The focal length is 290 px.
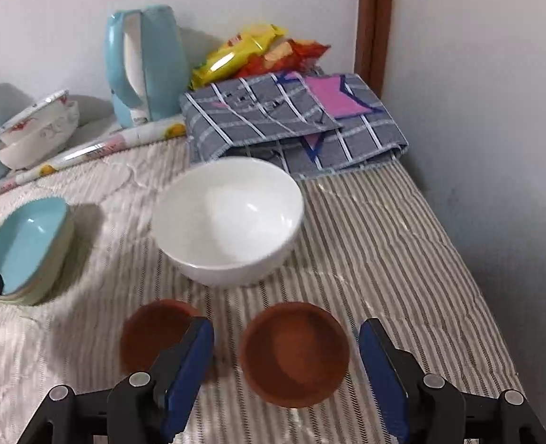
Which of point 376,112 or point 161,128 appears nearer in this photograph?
point 376,112

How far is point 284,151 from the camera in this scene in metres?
0.346

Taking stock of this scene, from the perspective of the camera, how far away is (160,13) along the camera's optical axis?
1.106ft

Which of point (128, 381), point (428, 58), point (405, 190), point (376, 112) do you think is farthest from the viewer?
point (428, 58)

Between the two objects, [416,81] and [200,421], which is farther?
[416,81]

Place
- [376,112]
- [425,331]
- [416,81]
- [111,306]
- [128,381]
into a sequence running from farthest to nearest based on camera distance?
[416,81], [376,112], [111,306], [425,331], [128,381]

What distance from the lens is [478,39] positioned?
26.0 centimetres

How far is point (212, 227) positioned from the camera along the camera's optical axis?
0.261m

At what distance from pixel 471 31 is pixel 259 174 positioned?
360 mm

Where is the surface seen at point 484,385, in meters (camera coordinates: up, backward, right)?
(-0.129, -0.163, 0.173)

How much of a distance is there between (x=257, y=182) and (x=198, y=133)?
11.2cm

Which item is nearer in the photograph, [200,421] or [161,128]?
[200,421]

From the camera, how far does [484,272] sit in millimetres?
346

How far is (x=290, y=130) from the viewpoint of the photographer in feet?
1.067

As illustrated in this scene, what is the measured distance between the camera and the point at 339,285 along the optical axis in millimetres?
238

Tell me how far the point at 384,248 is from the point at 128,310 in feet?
0.796

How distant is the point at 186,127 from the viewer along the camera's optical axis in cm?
36.6

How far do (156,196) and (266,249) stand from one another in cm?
16.6

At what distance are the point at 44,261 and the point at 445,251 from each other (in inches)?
15.78

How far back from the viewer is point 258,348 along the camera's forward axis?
0.599 ft

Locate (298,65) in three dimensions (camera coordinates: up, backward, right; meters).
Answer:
(0.245, -0.406, 0.037)

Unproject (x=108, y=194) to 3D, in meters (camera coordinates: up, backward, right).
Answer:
(0.040, -0.338, -0.216)

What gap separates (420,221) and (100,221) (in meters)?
0.364
